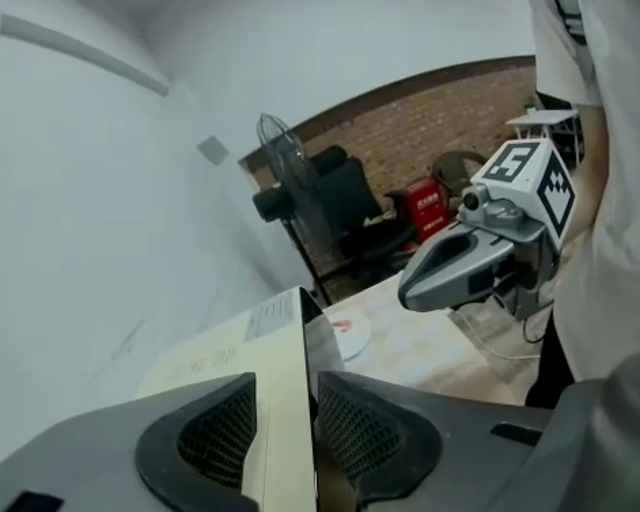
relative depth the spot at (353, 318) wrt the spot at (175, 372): 15.1 in
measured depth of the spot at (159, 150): 28.6 in
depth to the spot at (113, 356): 9.4 in
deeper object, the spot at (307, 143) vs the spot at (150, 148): the spot at (307, 143)
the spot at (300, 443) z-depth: 2.8 in
